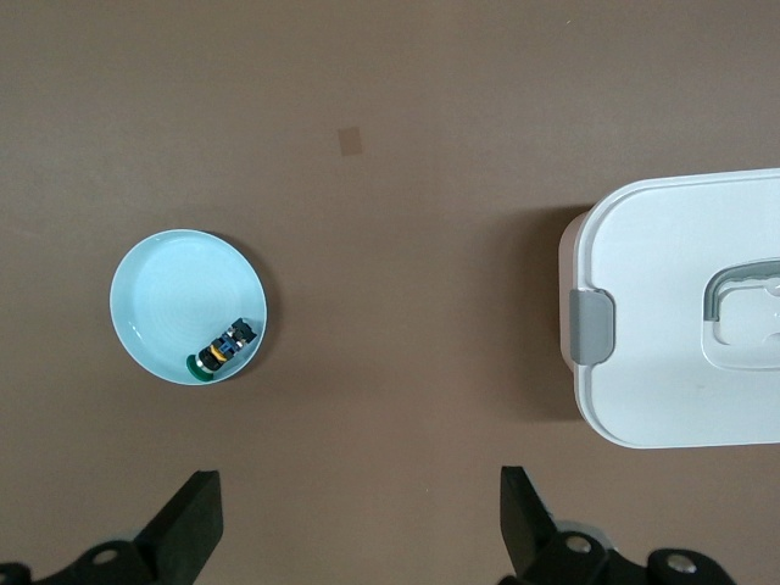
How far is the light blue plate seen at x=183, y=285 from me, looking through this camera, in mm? 564 mm
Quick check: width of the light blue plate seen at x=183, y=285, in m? 0.188 m
